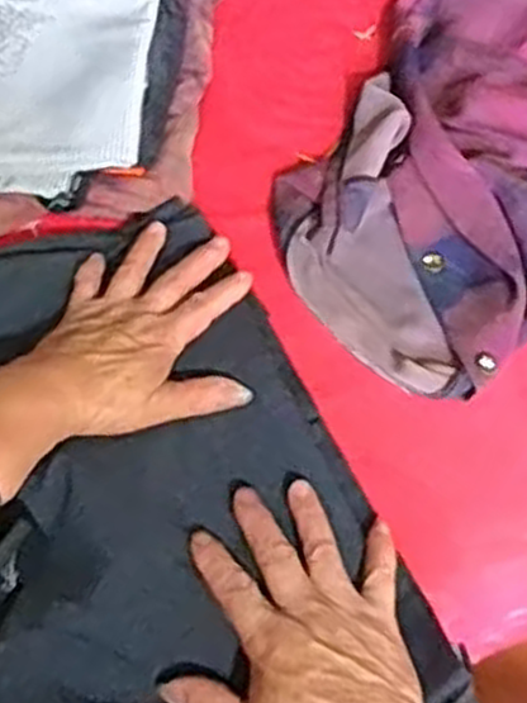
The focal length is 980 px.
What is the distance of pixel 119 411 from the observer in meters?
0.58

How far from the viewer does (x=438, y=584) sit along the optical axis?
60.9cm

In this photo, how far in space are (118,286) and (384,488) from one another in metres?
0.21

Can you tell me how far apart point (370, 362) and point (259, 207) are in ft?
0.49

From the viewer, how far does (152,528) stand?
1.873 feet

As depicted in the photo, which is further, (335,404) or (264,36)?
(264,36)

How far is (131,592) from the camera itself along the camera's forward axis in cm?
55.4

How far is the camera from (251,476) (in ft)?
1.93

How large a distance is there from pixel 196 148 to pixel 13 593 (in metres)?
0.34

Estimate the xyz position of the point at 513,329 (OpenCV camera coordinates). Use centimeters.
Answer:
(16.5, -1.4, 63.3)

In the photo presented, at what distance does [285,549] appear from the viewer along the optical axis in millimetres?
552

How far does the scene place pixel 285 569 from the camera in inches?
21.45

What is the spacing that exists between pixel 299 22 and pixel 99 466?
0.44 meters

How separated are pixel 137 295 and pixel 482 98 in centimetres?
30.6

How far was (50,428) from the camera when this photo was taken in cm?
55.5

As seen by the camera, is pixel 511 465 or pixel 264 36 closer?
pixel 511 465

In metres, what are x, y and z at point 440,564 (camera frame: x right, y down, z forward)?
(0.109, 0.129, 0.603)

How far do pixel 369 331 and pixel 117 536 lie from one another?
0.20 meters

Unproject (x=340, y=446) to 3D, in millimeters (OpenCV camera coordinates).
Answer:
(49, 59, 615)

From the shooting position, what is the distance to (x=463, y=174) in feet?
2.25
